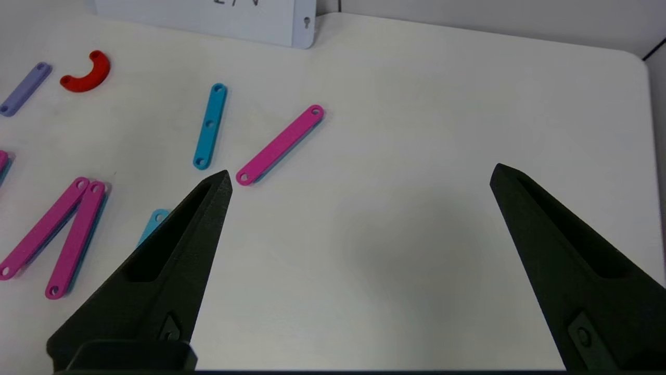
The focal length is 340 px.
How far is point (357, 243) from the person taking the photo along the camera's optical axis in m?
0.352

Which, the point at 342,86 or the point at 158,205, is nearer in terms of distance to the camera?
the point at 158,205

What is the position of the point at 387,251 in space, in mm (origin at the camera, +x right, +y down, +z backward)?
(53, 61, -347)

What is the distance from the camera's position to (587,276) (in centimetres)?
7.8

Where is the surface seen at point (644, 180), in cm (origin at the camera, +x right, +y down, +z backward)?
(33.0, -1.2, -35.9)

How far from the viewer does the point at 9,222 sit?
38.4cm

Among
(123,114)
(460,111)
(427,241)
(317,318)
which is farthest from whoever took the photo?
(123,114)

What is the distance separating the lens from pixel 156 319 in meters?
0.074

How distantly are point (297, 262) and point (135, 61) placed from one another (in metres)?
0.362

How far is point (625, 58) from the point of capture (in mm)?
415

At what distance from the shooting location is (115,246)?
0.367 m

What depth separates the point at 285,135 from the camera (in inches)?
15.31

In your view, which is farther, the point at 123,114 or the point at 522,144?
the point at 123,114

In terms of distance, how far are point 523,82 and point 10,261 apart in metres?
0.612

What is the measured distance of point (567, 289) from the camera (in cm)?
8.5

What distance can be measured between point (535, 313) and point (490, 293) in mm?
42

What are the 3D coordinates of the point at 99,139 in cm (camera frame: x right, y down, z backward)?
(-29.5, -6.5, -41.8)

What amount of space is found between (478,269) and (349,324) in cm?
13.8

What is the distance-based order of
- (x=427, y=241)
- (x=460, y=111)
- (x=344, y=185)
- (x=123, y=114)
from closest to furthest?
(x=427, y=241) < (x=344, y=185) < (x=460, y=111) < (x=123, y=114)

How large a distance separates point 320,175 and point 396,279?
138 mm

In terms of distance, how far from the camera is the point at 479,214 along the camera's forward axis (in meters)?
0.356

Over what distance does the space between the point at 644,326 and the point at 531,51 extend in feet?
1.492

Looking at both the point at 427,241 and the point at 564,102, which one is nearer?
the point at 427,241
